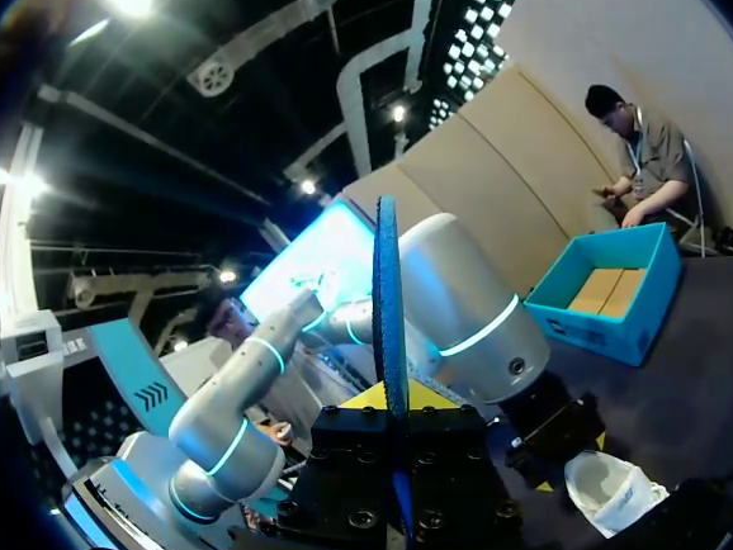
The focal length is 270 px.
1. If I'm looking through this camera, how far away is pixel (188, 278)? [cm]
555.1cm
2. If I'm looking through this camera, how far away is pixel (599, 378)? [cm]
37.3cm
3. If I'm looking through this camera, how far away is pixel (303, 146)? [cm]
505.3cm
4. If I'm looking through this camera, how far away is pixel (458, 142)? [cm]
214.4cm
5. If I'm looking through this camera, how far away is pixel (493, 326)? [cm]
20.8cm
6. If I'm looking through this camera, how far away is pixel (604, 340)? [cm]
37.0cm
